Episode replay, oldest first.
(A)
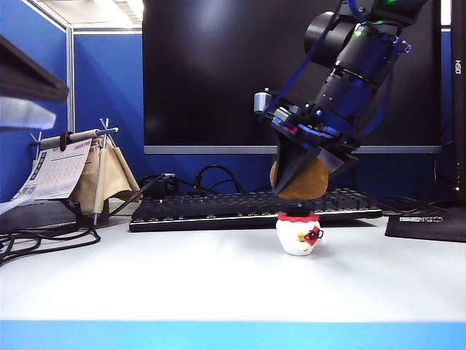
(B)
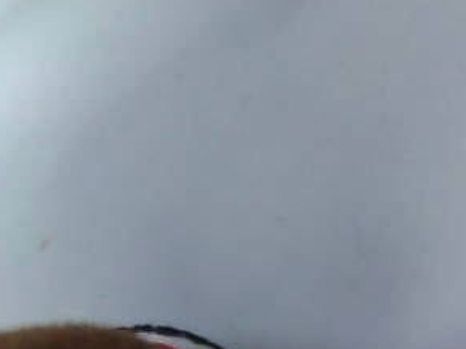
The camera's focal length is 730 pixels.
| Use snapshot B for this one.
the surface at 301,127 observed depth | 7.0 inches |
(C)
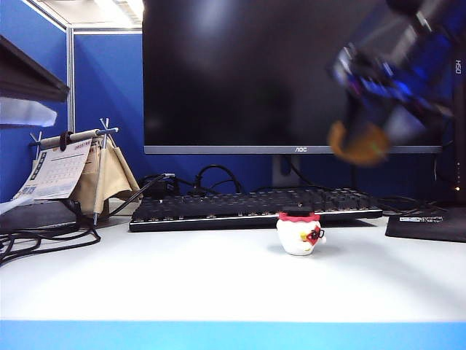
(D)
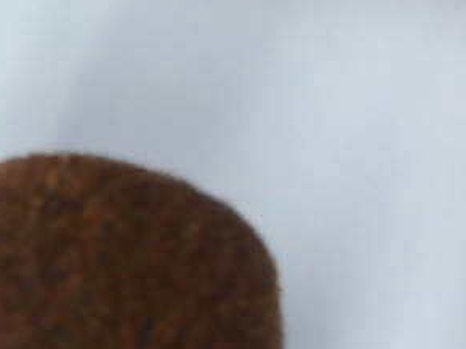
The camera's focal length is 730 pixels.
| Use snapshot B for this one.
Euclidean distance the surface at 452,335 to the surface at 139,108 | 3.5 inches |
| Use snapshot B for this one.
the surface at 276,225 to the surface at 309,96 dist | 1.3 inches |
